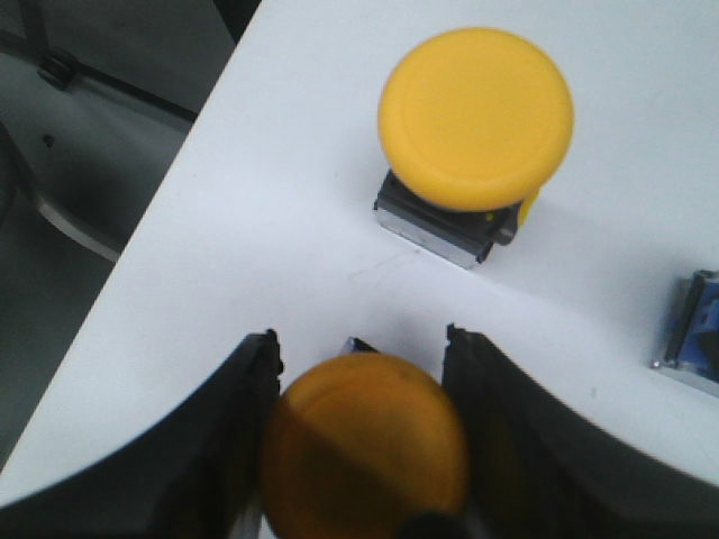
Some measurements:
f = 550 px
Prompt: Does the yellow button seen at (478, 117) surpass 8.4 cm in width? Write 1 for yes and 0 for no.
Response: 0

